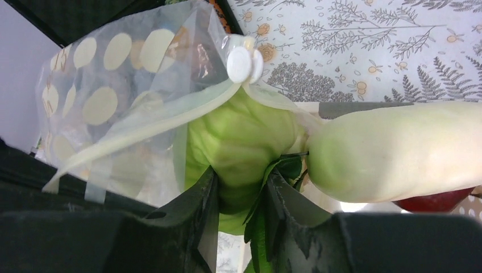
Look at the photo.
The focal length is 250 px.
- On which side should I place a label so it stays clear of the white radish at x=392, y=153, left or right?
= left
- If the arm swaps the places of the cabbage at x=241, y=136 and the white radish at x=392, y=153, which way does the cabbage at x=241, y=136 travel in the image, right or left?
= right
